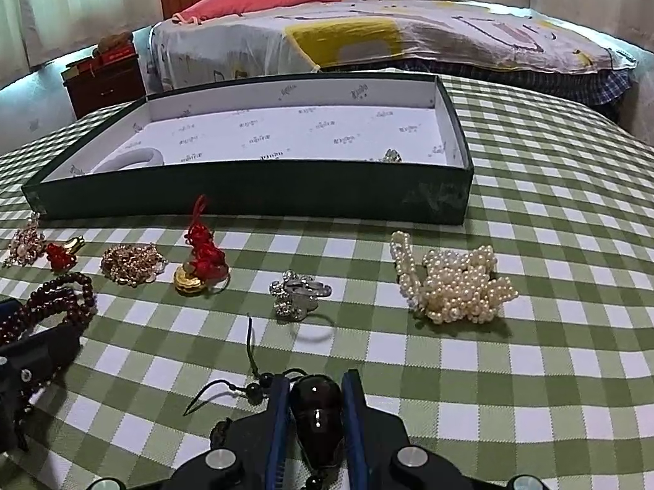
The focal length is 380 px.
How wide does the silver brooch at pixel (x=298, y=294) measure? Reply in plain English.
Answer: The physical width of the silver brooch at pixel (x=298, y=294) comes out to 23 mm.
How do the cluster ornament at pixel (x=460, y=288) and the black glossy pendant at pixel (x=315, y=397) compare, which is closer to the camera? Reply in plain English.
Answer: Of the cluster ornament at pixel (x=460, y=288) and the black glossy pendant at pixel (x=315, y=397), the shallower in depth is the black glossy pendant.
